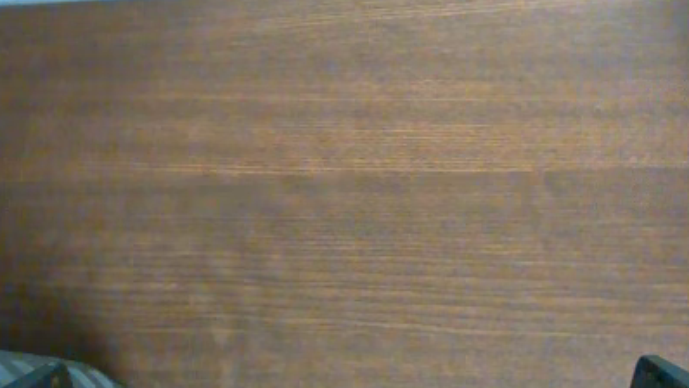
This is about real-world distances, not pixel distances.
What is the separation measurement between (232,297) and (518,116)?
0.224 meters

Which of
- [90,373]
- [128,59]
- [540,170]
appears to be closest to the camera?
[90,373]

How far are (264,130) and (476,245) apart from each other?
0.546 feet

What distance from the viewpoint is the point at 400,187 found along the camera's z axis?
374mm

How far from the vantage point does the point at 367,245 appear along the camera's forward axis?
366 millimetres

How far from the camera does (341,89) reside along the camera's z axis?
40.0cm

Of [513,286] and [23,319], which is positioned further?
[23,319]

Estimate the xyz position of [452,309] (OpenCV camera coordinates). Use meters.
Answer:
(0.067, 0.071, 0.348)

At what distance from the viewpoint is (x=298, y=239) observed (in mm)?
374

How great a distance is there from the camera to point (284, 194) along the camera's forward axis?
1.259ft

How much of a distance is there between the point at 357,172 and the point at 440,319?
11.1 centimetres

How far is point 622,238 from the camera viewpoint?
345mm

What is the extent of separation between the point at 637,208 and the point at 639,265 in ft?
0.119

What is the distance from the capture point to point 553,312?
33.9 cm

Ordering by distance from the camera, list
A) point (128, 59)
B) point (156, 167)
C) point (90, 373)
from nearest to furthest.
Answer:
1. point (90, 373)
2. point (156, 167)
3. point (128, 59)

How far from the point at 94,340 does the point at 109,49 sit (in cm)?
21.8

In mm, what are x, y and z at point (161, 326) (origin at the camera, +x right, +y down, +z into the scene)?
(-119, 87, 370)

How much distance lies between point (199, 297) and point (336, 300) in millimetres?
91

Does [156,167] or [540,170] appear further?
[156,167]

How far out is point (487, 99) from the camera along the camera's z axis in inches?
15.05

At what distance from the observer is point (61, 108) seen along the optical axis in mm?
428

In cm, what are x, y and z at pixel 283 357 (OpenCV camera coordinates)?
(-3.8, 10.3, 35.4)
